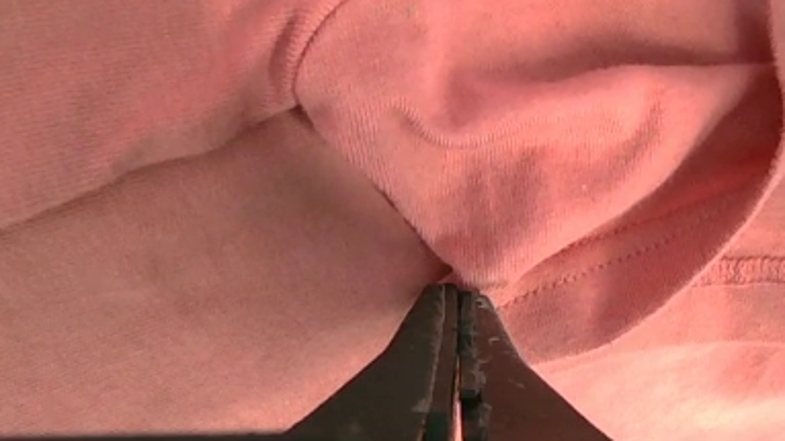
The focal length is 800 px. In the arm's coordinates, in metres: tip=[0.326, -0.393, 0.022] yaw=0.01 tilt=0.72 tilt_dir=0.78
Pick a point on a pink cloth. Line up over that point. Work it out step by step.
Pink cloth: at (232, 25)
Going straight down, the gripper lands at: (451, 302)
Gap right in the picture: about -0.037 m
Gap up in the picture: about 0.055 m
Picture right, in the arm's axes = (cos(yaw), sin(yaw)) = (cos(0.01), sin(0.01)) = (1.000, 0.010)
Picture up, in the arm's axes = (-sin(yaw), cos(yaw)) = (-0.010, 1.000)
Move = gap right * picture right + gap up * picture up = -0.037 * (1.000, 0.010) + 0.055 * (-0.010, 1.000) = (-0.038, 0.055) m
Target = tip + move = (0.326, -0.393) + (-0.038, 0.055) = (0.288, -0.338) m
Distance to move = sqrt((-0.038)^2 + 0.055^2) = 0.067 m
Already lined up (within 0.02 m)? 0.067 >= 0.02, so no
